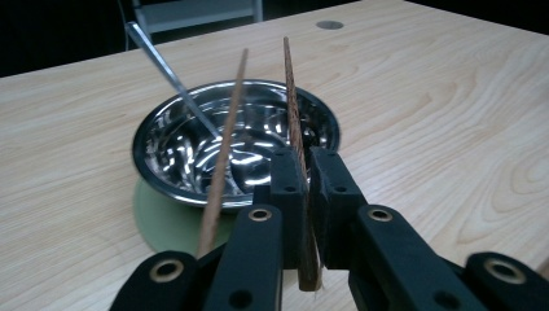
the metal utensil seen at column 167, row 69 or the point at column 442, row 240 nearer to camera point at column 442, row 240
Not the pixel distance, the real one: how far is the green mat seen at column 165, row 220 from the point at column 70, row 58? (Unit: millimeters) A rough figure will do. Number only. 1688
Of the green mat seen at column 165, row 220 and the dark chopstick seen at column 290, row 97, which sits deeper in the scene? green mat
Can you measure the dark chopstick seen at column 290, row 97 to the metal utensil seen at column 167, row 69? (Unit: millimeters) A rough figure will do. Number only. 118
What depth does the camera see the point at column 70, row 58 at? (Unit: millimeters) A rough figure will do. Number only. 1448
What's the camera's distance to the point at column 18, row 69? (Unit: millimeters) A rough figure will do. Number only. 1330
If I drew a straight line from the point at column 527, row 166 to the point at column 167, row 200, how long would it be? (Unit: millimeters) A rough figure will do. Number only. 294
